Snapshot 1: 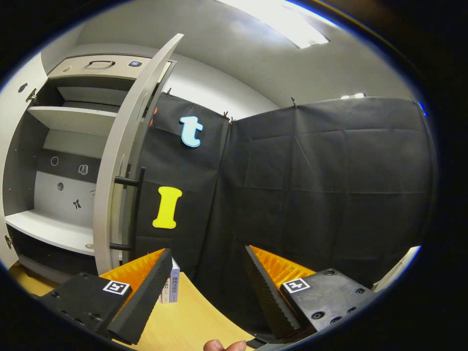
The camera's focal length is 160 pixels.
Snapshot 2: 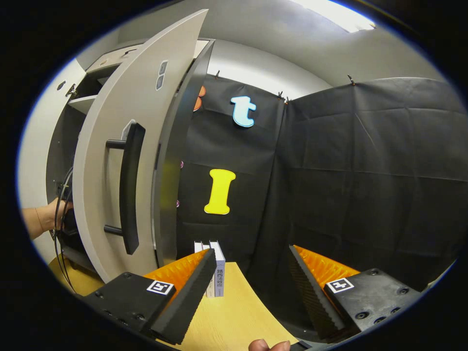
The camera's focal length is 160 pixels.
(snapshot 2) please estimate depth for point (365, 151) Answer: Approximately 55.1 cm.
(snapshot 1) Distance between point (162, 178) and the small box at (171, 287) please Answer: Approximately 76.1 cm.
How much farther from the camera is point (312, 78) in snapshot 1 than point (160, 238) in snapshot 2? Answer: 129.2 cm.
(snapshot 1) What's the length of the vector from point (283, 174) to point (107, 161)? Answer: Approximately 90.2 cm.
